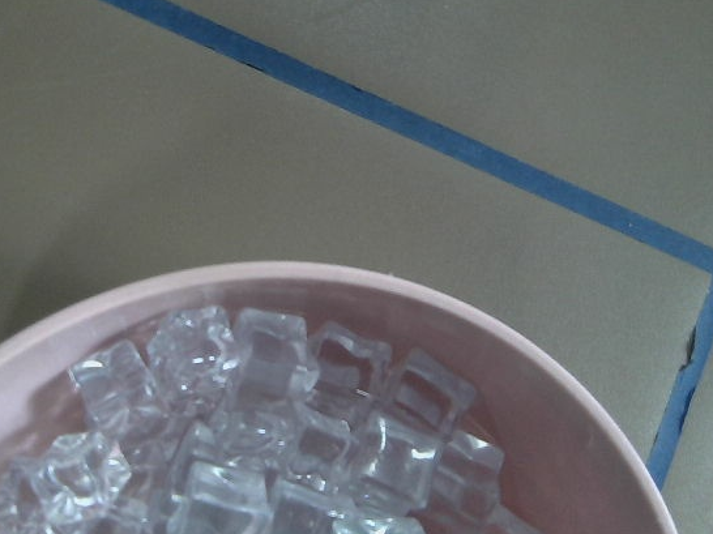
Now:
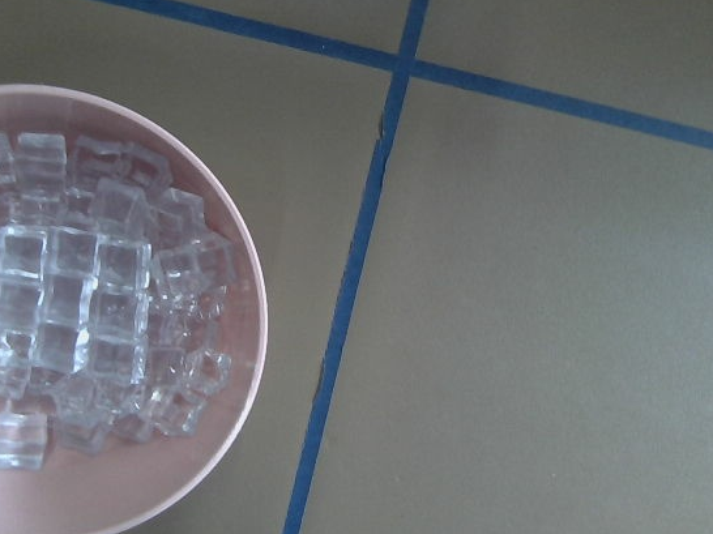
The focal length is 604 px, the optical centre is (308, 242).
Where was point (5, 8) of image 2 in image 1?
[205, 92]
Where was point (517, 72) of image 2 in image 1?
out of view
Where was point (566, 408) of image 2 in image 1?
out of view
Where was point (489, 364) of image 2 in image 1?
out of view
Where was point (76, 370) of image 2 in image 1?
out of view
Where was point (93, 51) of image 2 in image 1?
[319, 176]
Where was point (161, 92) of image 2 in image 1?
[404, 250]
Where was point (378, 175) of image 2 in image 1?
[677, 414]
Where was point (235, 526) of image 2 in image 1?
out of view
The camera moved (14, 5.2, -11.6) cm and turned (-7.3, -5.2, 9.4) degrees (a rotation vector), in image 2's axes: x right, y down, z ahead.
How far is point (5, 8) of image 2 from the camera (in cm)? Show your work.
Same point in image 1: (205, 92)
Lens distortion: small
Without the rotation = (205, 92) rotated by (7.3, 5.2, -9.4) degrees = (228, 25)
Shift in x = 228 - 5 = 223 px
Pixels from centre = 228 - 308 = -80 px
Depth = (focal length * move right - pixels from centre * move ahead) / shift = (604 * 14 - (-80) * (-11.6)) / 223 = (8456 - 928) / 223 = 7528 / 223 = 33.8 cm
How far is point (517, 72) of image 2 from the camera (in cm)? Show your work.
Same point in image 1: out of view, so can't triangulate
Depth ~ 35.3 cm
